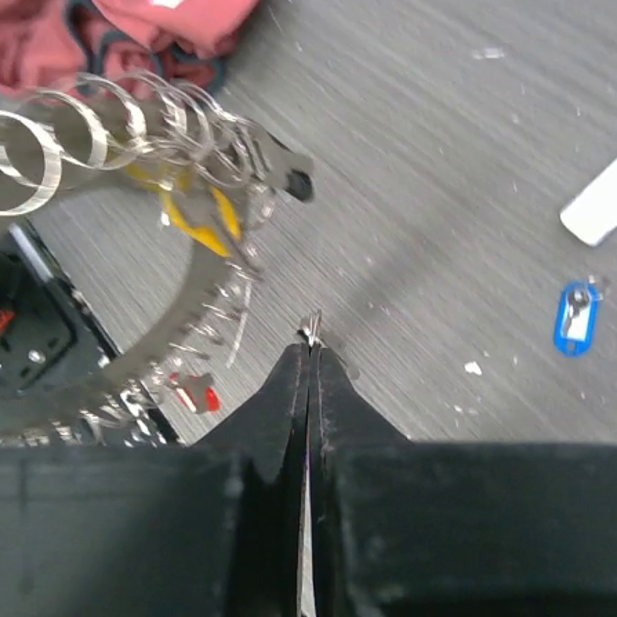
**Compared to the red cloth at column 193, row 2, does the blue-tagged key at column 580, row 298 lie to the left or the right in this wrist-camera image?
1: right
2: left**
1

**In the wrist camera image, which vertical direction is the blue-tagged key at column 580, row 298 from the red cloth at column 193, row 2? Choose down or up.
1: up
2: down**
2

